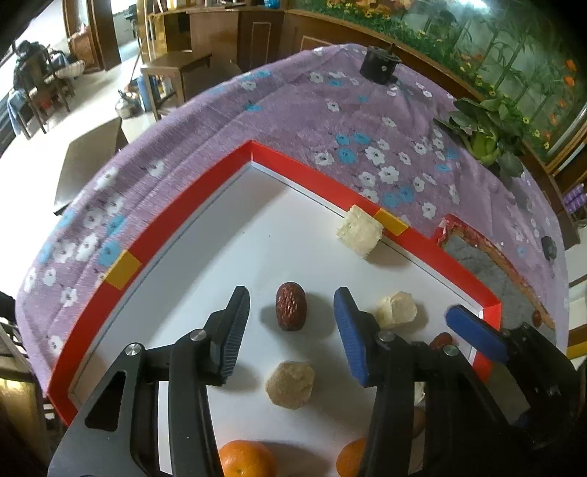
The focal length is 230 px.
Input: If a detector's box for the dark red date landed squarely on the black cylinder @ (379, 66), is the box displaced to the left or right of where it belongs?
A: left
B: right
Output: B
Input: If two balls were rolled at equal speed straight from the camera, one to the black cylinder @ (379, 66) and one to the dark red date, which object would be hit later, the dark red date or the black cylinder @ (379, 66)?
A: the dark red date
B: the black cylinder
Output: B
